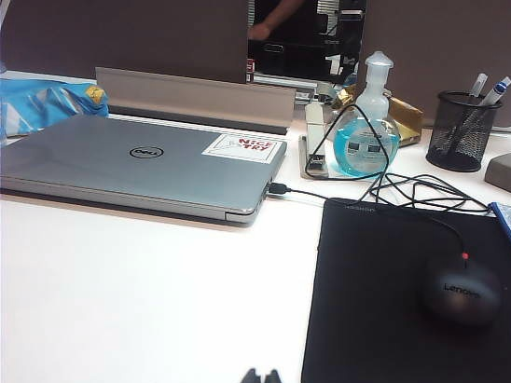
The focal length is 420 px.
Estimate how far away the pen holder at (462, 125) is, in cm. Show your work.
True size: about 11.5 cm
Opposite edges: (454, 171), (470, 97)
Apparent size = sqrt((470 - 454)^2 + (171 - 97)^2) = 76 px
Distance = focal length * true size / apparent size = 420 * 11.5 / 76 = 63.6 cm
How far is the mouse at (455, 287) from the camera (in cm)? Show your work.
True size: about 5.9 cm
Opposite edges: (422, 284), (499, 292)
Apparent size = sqrt((499 - 422)^2 + (292 - 284)^2) = 77 px
Distance = focal length * true size / apparent size = 420 * 5.9 / 77 = 32.2 cm
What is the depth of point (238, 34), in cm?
75.8
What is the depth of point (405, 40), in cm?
74.0
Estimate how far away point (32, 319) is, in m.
0.31
